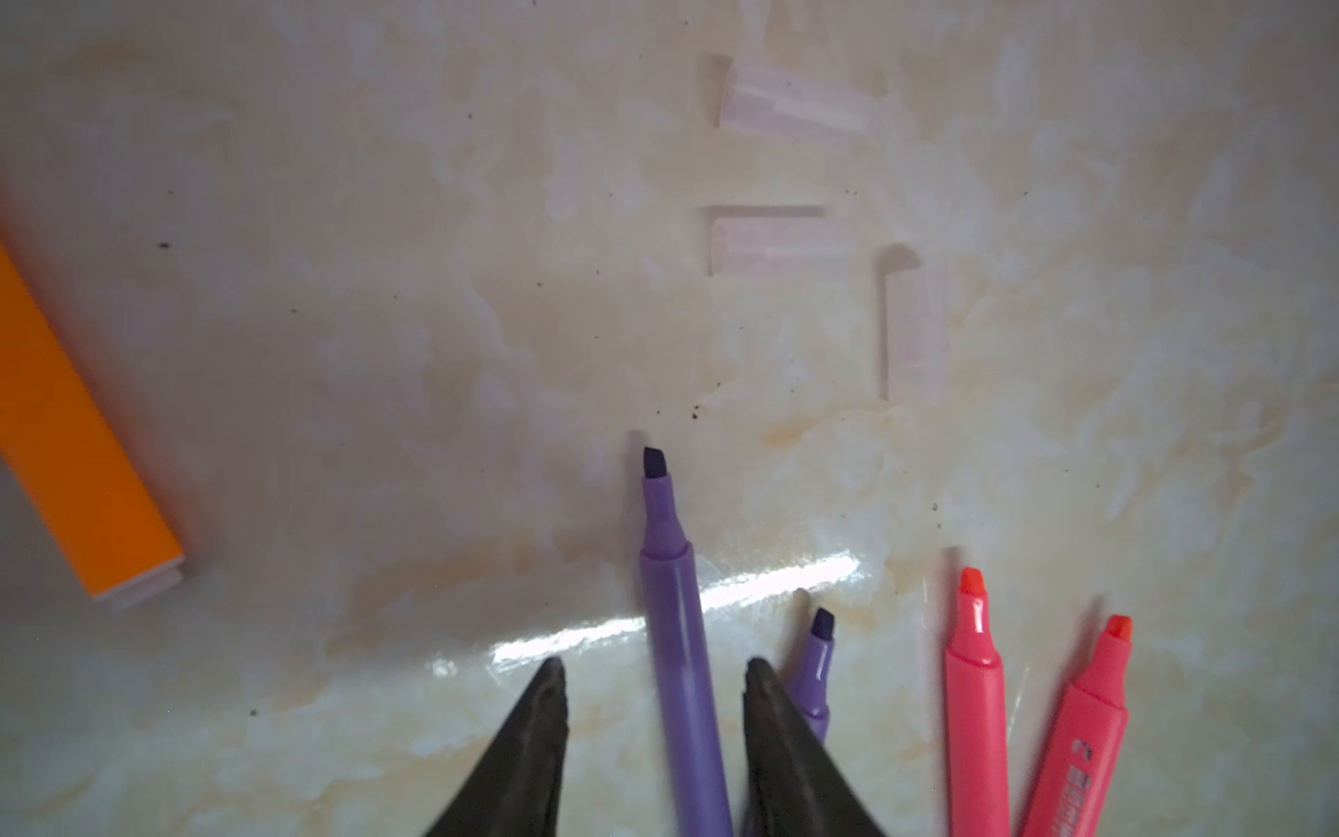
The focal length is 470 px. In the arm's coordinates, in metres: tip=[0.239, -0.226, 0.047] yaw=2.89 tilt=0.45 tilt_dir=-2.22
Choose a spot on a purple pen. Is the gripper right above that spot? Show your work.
Purple pen: at (667, 562)
Going straight down, the gripper lands at: (630, 597)
Gap right in the picture ~ 0.008 m
Gap up in the picture ~ 0.012 m
Picture right, in the arm's axes = (cos(yaw), sin(yaw)) = (cos(2.89), sin(2.89)) = (-0.969, 0.249)
Picture up, in the arm's axes = (-sin(yaw), cos(yaw)) = (-0.249, -0.969)
Move = gap right * picture right + gap up * picture up = 0.008 * (-0.969, 0.249) + 0.012 * (-0.249, -0.969) = (-0.011, -0.010) m
Goal = tip + move = (0.239, -0.226) + (-0.011, -0.010) = (0.228, -0.236) m
Distance to move = sqrt((-0.011)**2 + (-0.010)**2) = 0.015 m
Lined up (within 0.02 m)? 0.015 < 0.02, so yes
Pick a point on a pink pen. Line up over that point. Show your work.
Pink pen: at (973, 667)
Going straight down, the gripper lands at: (630, 597)
Gap right in the picture ~ 0.103 m
Gap up in the picture ~ -0.024 m
Picture right, in the arm's axes = (cos(yaw), sin(yaw)) = (cos(2.89), sin(2.89)) = (-0.969, 0.249)
Picture up, in the arm's axes = (-sin(yaw), cos(yaw)) = (-0.249, -0.969)
Move = gap right * picture right + gap up * picture up = 0.103 * (-0.969, 0.249) + (-0.024) * (-0.249, -0.969) = (-0.094, 0.049) m
Goal = tip + move = (0.239, -0.226) + (-0.094, 0.049) = (0.145, -0.177) m
Distance to move = sqrt((-0.094)**2 + 0.049**2) = 0.106 m
Lined up before moving (within 0.02 m)? 0.106 >= 0.02, so no
